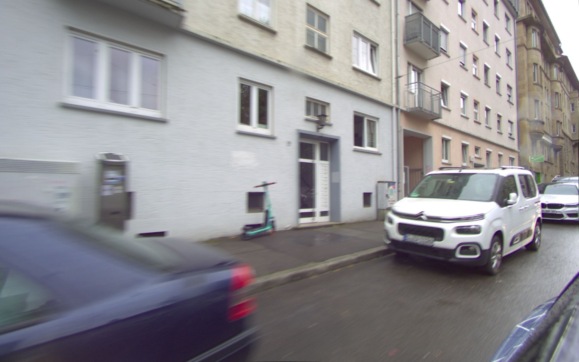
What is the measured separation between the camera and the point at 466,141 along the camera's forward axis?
16.6 m

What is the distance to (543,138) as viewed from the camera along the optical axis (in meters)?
30.3

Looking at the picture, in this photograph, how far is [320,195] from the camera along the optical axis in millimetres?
9308

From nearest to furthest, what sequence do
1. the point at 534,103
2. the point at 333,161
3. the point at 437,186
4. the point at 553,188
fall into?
the point at 437,186, the point at 333,161, the point at 553,188, the point at 534,103

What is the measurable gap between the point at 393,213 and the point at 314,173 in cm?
350

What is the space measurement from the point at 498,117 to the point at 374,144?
14985 millimetres

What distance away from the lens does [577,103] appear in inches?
1950

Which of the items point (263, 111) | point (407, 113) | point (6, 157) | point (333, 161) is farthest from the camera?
point (407, 113)

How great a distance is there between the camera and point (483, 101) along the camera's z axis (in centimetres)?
1870

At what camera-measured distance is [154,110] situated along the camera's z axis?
19.6 feet

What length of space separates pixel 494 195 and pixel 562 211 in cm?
825

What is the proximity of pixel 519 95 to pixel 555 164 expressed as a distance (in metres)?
14.7

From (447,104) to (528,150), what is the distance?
1719 centimetres

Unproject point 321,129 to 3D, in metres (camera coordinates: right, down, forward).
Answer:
(1.09, -1.39, 9.05)

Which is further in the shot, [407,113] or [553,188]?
[553,188]

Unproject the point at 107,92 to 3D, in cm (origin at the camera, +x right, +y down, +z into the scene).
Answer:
(-327, -151, 549)

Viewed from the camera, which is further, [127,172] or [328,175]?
[328,175]

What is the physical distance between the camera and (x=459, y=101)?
16.3m

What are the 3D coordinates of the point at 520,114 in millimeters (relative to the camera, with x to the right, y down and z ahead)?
(19218, -4979, 24555)

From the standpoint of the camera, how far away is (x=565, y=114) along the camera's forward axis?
4045cm

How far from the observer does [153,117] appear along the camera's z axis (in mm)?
5832

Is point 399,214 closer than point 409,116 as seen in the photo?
Yes

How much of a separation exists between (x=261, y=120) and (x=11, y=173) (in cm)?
553
